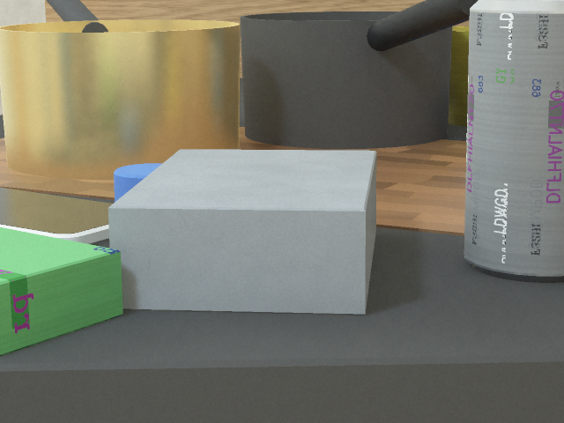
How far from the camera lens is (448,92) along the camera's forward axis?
0.931 meters

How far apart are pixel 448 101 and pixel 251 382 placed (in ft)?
1.813

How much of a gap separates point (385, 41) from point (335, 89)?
0.193ft

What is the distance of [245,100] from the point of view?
0.939 meters

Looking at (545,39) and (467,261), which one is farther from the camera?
(467,261)

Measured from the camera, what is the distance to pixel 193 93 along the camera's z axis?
77.5 centimetres

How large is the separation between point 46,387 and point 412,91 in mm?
524

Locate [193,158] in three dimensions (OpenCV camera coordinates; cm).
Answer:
(-4.4, -2.7, 58.8)

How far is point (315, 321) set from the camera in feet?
1.527

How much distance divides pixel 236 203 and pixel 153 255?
0.040 metres

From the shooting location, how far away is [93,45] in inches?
29.39

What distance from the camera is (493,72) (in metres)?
0.507

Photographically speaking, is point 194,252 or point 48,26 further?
point 48,26

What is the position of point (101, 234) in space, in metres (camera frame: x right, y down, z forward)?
(-0.092, 0.012, 0.599)

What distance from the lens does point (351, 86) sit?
870 mm

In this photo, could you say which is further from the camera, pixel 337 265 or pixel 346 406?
pixel 337 265

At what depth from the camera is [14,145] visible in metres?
0.797
